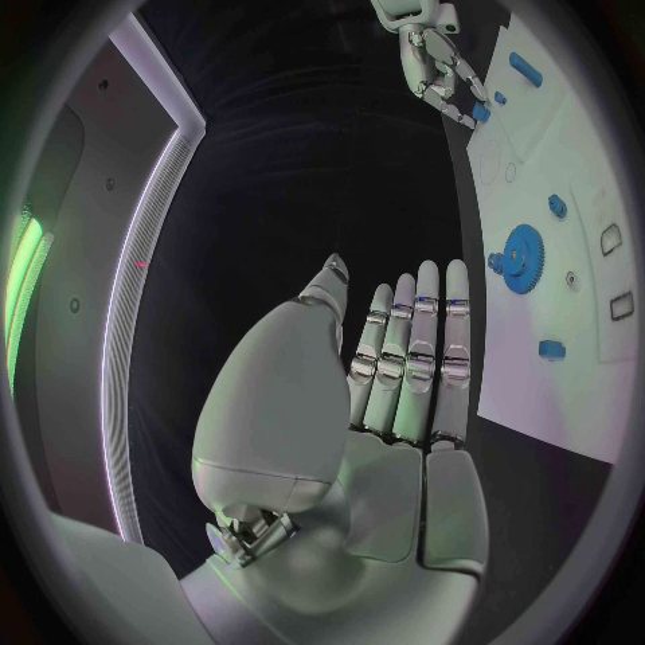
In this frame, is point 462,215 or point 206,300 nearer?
point 462,215

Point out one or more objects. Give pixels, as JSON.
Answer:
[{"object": "gear", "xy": [516, 254]}]

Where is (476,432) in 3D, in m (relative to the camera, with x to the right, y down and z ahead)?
(0.194, 0.112, 0.174)

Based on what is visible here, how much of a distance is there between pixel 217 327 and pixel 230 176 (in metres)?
0.70

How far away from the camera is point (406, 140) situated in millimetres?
703

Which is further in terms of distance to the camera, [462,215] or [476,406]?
[462,215]

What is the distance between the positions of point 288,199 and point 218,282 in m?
0.43

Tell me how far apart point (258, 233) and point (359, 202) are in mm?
445

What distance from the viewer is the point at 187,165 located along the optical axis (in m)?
0.96

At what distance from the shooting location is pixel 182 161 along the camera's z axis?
2.993 feet

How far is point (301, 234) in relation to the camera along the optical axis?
708 millimetres

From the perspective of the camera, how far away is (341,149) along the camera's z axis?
75.1 centimetres

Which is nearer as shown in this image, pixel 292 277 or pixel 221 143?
pixel 292 277

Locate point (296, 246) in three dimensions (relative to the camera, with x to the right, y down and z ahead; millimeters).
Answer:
(-118, -245, 703)

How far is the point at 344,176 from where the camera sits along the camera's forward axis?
72.2cm

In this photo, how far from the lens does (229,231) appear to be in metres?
0.78

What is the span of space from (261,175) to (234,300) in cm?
54.6

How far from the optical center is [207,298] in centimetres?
73.7
